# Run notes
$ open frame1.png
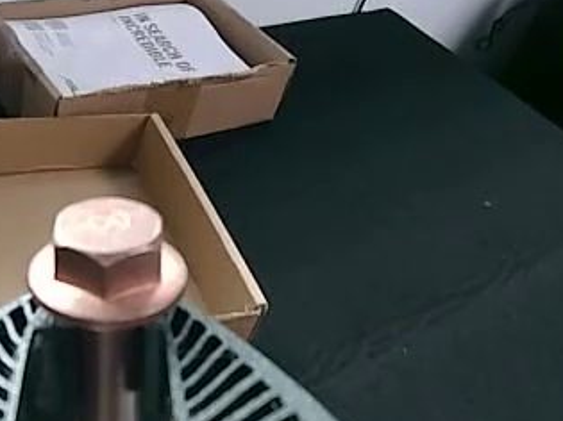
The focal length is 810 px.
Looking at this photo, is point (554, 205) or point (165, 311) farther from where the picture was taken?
Point (554, 205).
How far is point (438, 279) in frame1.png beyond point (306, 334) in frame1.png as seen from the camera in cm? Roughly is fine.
8 centimetres.
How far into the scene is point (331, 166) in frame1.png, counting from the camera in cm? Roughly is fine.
63 centimetres.
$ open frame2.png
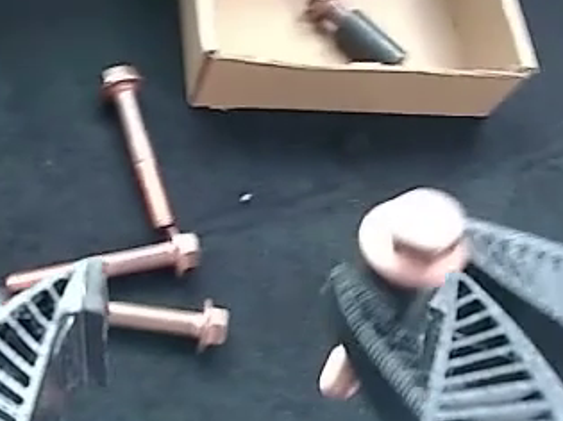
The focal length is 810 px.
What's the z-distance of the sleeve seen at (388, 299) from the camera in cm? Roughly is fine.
16 centimetres.
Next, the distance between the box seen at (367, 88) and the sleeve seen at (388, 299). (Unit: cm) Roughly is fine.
20 centimetres.
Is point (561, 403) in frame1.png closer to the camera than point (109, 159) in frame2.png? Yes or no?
No.
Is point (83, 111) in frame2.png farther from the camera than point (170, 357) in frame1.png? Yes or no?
Yes.
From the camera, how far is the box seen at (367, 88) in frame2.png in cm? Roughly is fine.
35 centimetres.
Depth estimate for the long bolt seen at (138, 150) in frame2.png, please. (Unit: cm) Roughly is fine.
34 centimetres.
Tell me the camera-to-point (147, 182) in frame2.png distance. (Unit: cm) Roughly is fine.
33 centimetres.
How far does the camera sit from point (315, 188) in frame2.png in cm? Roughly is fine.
36 centimetres.
